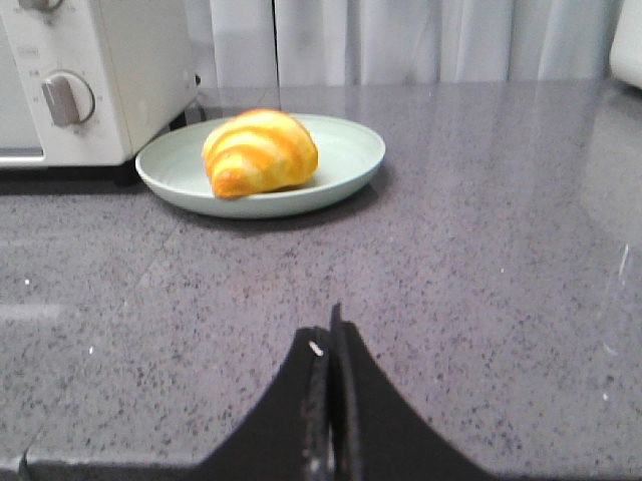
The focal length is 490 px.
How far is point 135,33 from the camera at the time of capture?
0.39 metres

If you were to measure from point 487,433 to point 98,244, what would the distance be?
0.841 ft

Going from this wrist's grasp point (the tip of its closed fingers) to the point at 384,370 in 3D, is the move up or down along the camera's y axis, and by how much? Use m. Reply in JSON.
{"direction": "down", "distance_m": 0.030}

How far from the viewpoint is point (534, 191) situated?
377 millimetres

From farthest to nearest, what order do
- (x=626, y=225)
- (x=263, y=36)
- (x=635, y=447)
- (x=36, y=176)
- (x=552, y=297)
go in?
(x=263, y=36), (x=36, y=176), (x=626, y=225), (x=552, y=297), (x=635, y=447)

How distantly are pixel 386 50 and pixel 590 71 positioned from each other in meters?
0.29

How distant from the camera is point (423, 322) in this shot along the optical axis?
24.3cm

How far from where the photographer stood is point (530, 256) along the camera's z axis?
0.29 metres

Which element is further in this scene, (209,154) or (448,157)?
(448,157)

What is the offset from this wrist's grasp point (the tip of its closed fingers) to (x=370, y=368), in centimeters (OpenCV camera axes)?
(0.7, -0.6, -2.5)

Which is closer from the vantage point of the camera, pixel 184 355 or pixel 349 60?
pixel 184 355

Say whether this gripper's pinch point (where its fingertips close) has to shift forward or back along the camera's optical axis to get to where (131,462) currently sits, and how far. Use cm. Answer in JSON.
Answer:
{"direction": "forward", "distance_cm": 6.4}

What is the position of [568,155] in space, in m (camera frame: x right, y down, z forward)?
(0.222, -0.065, 0.442)

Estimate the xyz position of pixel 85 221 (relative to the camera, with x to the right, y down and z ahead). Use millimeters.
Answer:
(-165, -5, 354)

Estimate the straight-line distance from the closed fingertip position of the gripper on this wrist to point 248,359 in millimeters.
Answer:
117

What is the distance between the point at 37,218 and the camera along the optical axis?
359mm

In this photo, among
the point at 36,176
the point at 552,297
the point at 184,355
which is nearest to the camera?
the point at 184,355

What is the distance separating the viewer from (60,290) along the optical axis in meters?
0.28

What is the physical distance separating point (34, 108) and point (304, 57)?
1.417ft

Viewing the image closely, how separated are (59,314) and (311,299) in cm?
13.1

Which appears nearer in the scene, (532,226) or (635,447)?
(635,447)

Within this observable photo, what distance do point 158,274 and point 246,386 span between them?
0.11 metres

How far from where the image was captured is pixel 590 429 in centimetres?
18.6

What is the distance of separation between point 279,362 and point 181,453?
0.184ft

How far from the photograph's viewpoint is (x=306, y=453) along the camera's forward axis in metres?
0.07

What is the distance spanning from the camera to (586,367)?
0.21 m

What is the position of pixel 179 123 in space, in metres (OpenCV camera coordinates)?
(-0.141, -0.107, 0.504)
